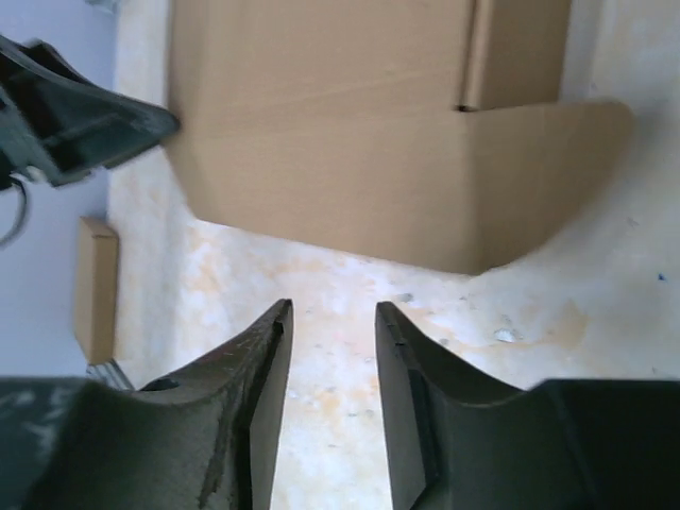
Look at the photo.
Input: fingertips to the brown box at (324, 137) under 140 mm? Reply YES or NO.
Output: YES
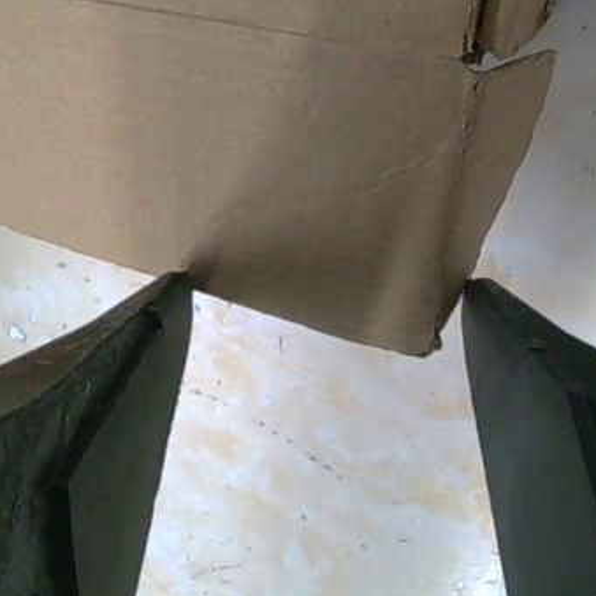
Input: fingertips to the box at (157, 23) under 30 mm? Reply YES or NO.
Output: NO
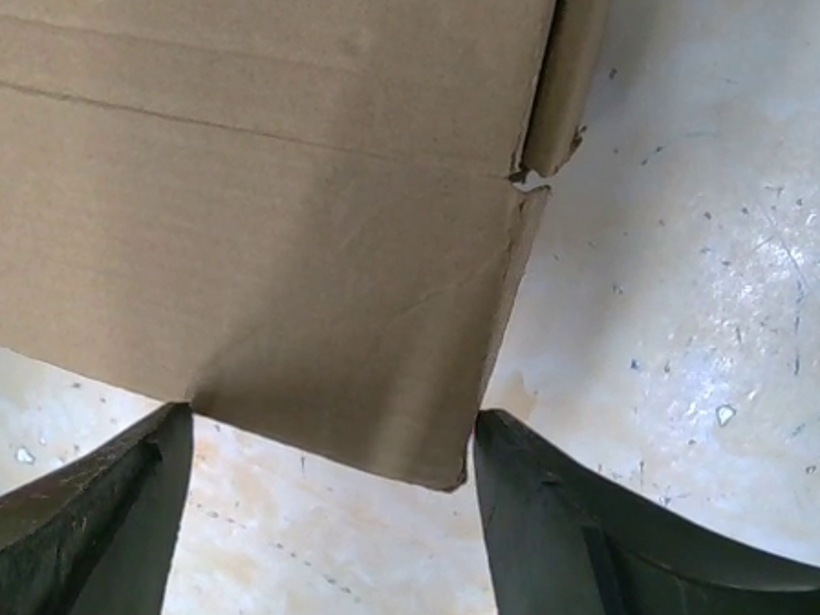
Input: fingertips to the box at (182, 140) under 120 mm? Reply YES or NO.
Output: YES
